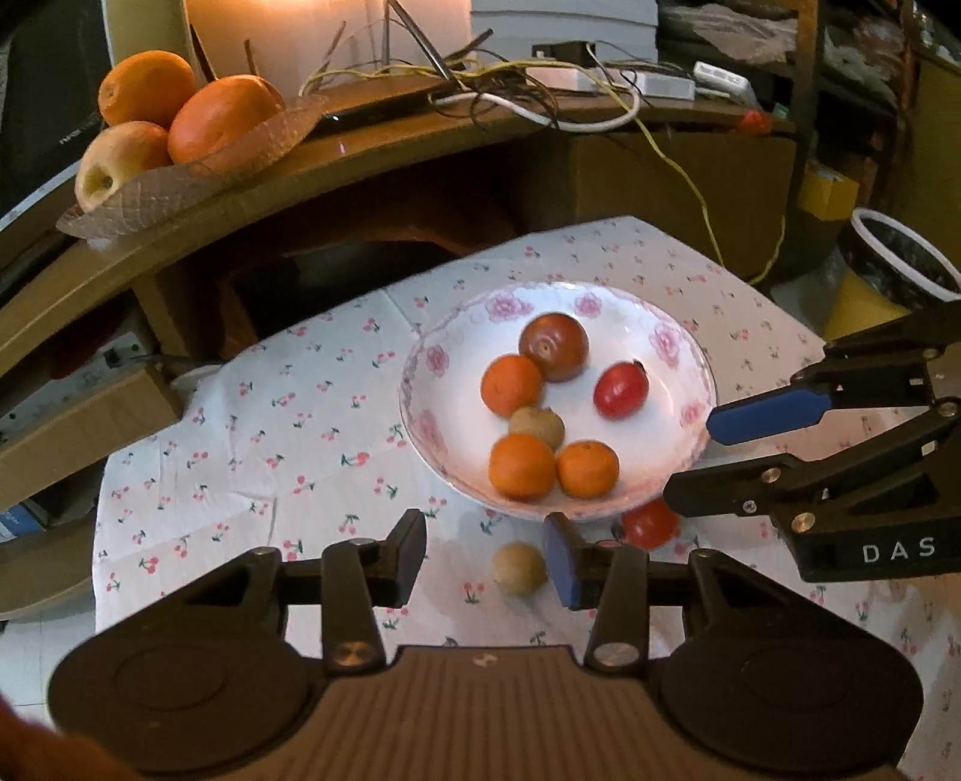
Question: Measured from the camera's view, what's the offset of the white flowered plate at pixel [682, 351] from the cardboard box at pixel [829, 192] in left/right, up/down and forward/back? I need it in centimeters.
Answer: left: 69.8, down: 49.3 and back: 46.8

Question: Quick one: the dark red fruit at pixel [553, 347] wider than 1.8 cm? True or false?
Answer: true

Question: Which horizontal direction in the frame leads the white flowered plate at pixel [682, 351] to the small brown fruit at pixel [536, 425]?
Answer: left

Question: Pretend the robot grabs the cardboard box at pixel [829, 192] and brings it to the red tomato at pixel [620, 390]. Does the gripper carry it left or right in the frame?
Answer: left

